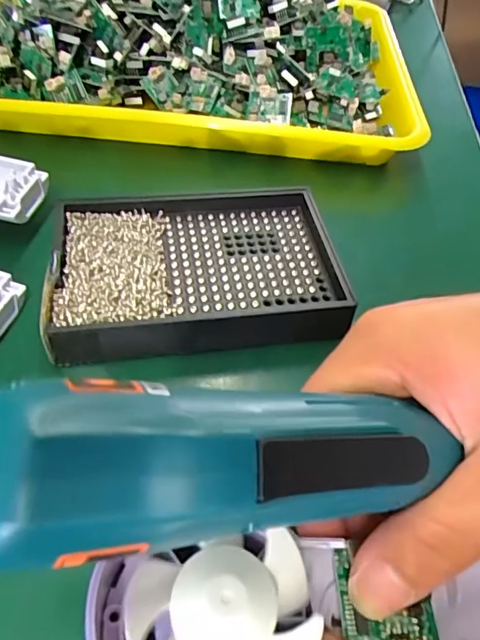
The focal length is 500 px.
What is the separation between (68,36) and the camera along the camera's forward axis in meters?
0.33

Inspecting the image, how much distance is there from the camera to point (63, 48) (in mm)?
332

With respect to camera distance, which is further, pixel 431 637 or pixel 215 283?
pixel 215 283

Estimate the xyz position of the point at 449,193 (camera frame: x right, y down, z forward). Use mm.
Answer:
(144, -87, 345)

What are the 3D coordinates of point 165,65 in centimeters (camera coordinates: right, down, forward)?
(-5.1, -17.4, 34.1)

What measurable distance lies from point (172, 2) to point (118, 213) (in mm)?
193

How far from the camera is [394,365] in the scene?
147 mm

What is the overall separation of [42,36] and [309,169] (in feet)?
0.64

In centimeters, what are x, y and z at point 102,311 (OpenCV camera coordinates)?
(-6.1, -0.4, 22.2)

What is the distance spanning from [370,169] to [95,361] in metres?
0.23

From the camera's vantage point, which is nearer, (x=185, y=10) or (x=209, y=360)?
(x=209, y=360)

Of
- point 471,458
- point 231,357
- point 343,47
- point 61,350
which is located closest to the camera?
point 471,458

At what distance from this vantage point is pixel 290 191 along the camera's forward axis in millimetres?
277

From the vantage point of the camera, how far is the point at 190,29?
339 mm

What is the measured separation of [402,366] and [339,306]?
8.2cm

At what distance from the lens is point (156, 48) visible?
13.55 inches

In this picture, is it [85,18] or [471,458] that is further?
[85,18]

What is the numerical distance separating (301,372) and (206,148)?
6.92 inches

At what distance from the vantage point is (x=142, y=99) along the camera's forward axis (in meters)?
0.35

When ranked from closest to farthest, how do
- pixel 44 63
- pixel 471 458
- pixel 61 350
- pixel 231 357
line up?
1. pixel 471 458
2. pixel 61 350
3. pixel 231 357
4. pixel 44 63

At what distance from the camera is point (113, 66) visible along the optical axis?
33.7cm

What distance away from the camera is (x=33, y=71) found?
329 mm

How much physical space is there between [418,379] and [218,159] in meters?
0.24
